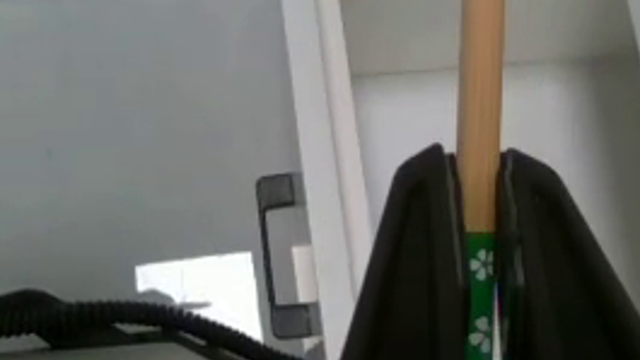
Which is nearest the camera out of the surface at x=49, y=237 and the drawer seen at x=305, y=76?
the drawer seen at x=305, y=76
Say the depth of the surface at x=518, y=20.
~544mm
Of the two, the surface at x=375, y=141 and the surface at x=112, y=264, which is closest to the camera?
the surface at x=375, y=141
Which one's further back, the surface at x=353, y=85 or the surface at x=95, y=293?
the surface at x=95, y=293
Tell me the distance from the viewpoint to the surface at x=47, y=247.
~917mm
How far do you reckon the drawer seen at x=305, y=76 is from the surface at x=353, y=85?
~186mm
How far is the surface at x=47, y=247 from the surface at x=95, y=293?
~76mm
